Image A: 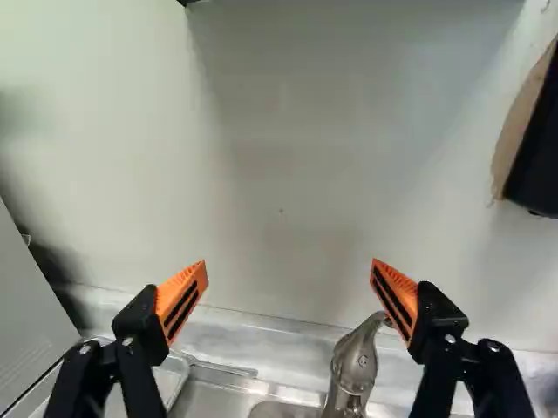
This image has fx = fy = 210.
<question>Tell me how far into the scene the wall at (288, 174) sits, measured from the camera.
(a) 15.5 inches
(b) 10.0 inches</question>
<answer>(b)</answer>
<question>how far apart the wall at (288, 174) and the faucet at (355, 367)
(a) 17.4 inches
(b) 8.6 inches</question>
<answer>(b)</answer>
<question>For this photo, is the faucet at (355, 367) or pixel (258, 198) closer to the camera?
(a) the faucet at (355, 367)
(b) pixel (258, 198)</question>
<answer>(a)</answer>
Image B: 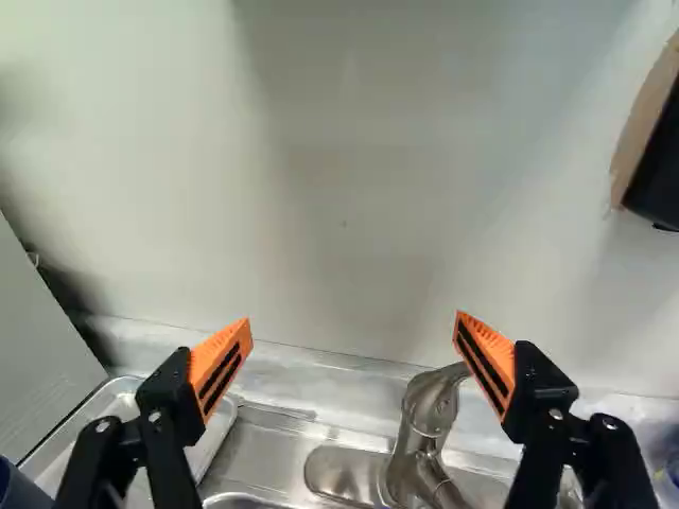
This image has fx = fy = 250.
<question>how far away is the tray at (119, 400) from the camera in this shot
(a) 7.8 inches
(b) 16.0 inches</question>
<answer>(b)</answer>
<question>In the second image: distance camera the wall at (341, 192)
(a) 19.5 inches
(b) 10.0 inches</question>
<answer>(b)</answer>
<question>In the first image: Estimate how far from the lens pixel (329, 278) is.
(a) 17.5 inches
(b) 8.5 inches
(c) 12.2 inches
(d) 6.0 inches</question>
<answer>(c)</answer>
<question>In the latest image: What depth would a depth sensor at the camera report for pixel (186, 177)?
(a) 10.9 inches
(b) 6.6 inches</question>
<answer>(a)</answer>
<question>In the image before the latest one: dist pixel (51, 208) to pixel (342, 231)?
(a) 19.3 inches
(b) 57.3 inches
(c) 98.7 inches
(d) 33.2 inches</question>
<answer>(a)</answer>
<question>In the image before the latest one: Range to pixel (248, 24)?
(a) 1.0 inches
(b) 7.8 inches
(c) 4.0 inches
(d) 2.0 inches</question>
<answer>(b)</answer>
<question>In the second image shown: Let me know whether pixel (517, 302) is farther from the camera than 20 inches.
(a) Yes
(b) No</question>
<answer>(b)</answer>
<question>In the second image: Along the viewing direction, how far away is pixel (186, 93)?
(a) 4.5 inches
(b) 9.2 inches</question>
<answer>(b)</answer>
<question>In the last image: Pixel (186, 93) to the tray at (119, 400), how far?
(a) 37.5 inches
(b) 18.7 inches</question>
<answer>(b)</answer>
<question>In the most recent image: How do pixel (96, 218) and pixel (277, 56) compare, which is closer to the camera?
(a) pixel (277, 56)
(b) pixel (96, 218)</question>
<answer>(a)</answer>
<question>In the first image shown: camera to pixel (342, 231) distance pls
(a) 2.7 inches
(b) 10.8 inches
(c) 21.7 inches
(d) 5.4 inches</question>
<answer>(b)</answer>
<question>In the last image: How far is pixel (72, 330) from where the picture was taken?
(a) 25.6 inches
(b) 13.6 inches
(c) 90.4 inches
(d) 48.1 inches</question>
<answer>(b)</answer>
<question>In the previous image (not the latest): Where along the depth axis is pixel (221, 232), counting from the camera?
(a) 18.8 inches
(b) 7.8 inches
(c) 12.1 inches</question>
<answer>(c)</answer>
